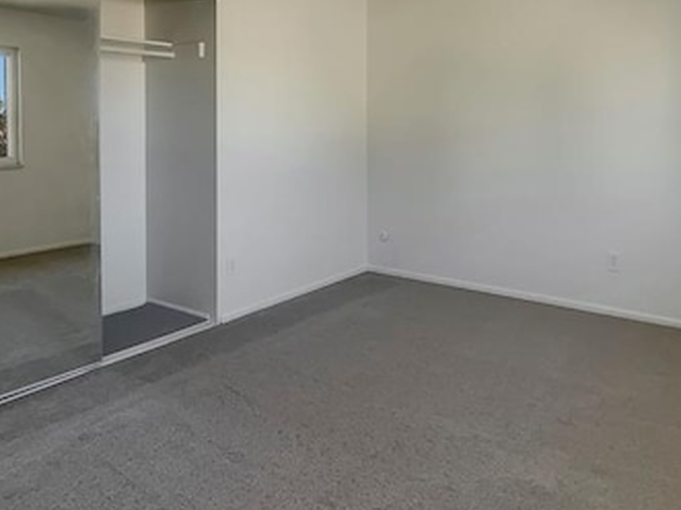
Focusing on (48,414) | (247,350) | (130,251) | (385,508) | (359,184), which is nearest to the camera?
(385,508)

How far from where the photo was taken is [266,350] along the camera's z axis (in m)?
3.63

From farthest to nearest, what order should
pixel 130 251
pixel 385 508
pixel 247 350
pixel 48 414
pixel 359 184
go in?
pixel 359 184
pixel 130 251
pixel 247 350
pixel 48 414
pixel 385 508

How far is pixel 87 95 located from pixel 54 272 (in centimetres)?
99

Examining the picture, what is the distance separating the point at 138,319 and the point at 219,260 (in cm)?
72

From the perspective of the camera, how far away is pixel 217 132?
3.92 metres

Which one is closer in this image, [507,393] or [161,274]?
[507,393]

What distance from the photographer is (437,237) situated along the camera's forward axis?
496 centimetres

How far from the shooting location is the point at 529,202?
437cm

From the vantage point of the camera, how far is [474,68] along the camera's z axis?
4.49 metres

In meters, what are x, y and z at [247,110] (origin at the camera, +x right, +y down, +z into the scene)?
(-0.64, -1.04, 4.09)

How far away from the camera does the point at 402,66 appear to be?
194 inches

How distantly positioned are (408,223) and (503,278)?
987 millimetres

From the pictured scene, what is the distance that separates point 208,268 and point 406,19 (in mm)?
2668

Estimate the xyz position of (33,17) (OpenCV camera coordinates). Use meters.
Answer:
(-1.54, -1.23, 3.00)

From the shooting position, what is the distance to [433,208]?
16.2 feet

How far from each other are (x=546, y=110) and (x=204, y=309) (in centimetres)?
287

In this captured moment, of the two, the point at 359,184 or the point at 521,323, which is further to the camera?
the point at 359,184

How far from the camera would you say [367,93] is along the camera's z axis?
520cm

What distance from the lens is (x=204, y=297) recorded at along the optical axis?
13.8 ft

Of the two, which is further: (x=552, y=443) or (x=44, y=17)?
(x=44, y=17)

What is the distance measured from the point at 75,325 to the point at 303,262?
183 centimetres

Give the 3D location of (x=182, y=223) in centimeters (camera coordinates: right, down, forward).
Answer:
(-110, -25, 425)
